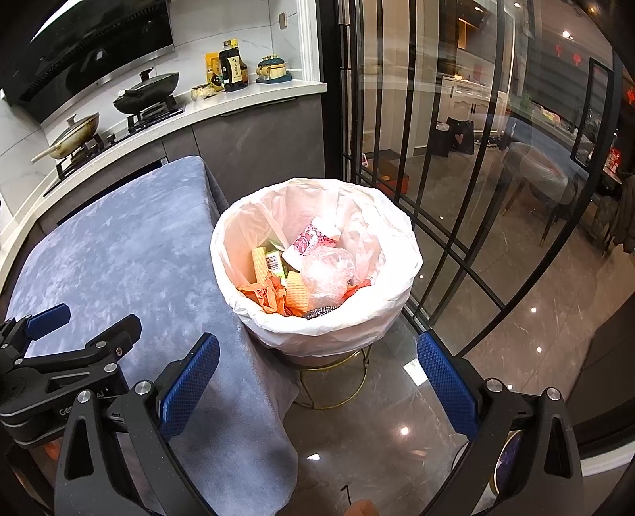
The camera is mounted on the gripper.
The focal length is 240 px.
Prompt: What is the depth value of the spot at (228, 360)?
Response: 19.6cm.

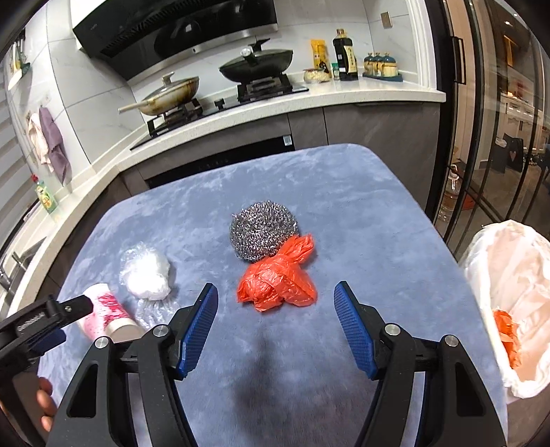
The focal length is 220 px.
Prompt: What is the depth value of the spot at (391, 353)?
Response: 5.9cm.

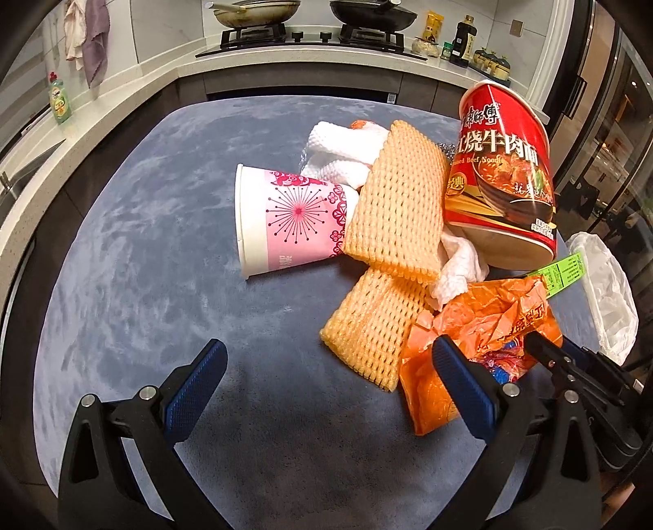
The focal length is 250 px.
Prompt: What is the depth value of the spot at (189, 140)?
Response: 29.4cm.

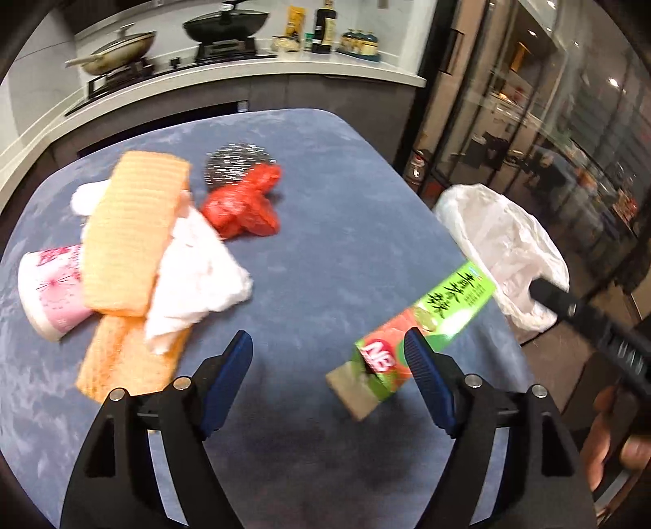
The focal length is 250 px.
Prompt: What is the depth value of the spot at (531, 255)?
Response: 32.1cm.

